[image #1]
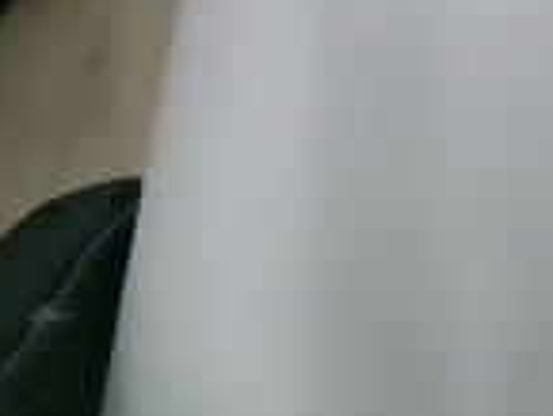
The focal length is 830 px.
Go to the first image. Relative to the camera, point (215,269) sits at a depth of 62 mm.
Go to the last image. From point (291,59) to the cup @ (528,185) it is 20 mm.
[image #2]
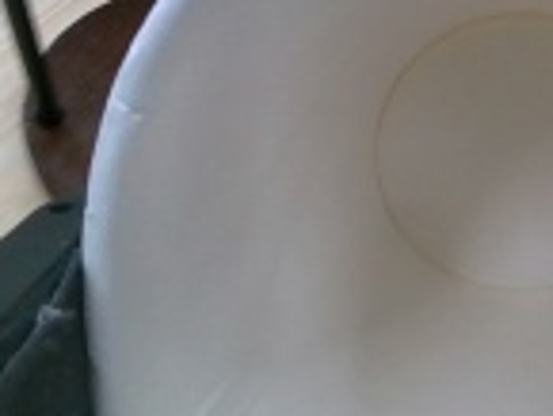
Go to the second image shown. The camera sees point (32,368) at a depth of 71 mm.
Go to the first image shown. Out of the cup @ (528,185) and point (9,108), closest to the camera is the cup @ (528,185).
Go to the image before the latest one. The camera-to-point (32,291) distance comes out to 70 mm.
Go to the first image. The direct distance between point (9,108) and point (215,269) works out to 149 mm.
